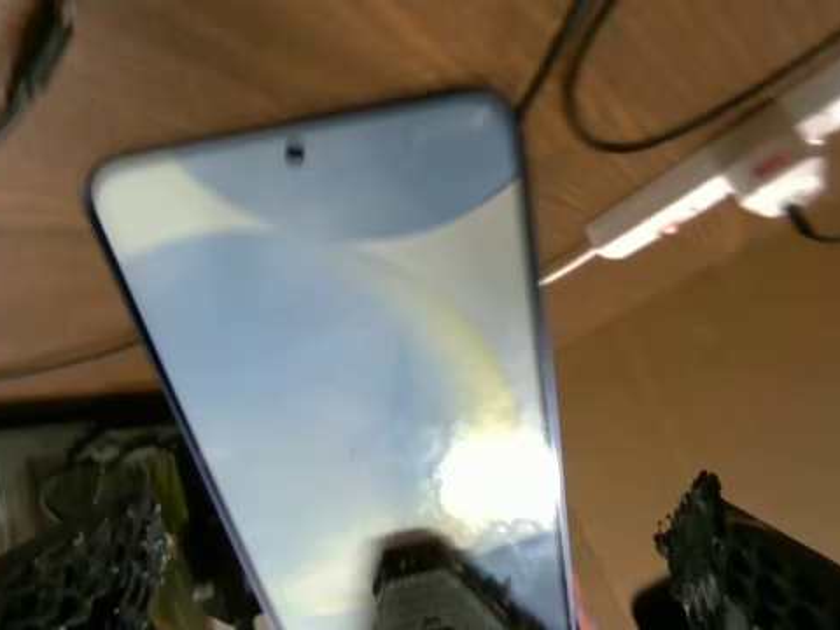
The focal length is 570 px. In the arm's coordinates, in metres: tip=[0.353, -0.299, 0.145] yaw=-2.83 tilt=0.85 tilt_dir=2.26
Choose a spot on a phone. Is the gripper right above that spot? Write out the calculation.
Phone: at (315, 242)
Where the gripper would land: (361, 353)
Gap right in the image ≈ -0.001 m
Gap up in the image ≈ 0.014 m
Image right, in the arm's axes = (cos(yaw), sin(yaw)) = (cos(-2.83), sin(-2.83)) = (-0.952, -0.307)
Image up, in the arm's axes = (-sin(yaw), cos(yaw)) = (0.307, -0.952)
Move = gap right × image right + gap up × image up = -0.001 × (-0.952, -0.307) + 0.014 × (0.307, -0.952) = (0.005, -0.013) m
Target = tip + move = (0.353, -0.299) + (0.005, -0.013) = (0.358, -0.312) m
Distance to move = √(0.005² + (-0.013)²) = 0.014 m
Lined up (within 0.02 m)? 0.014 < 0.02, so yes
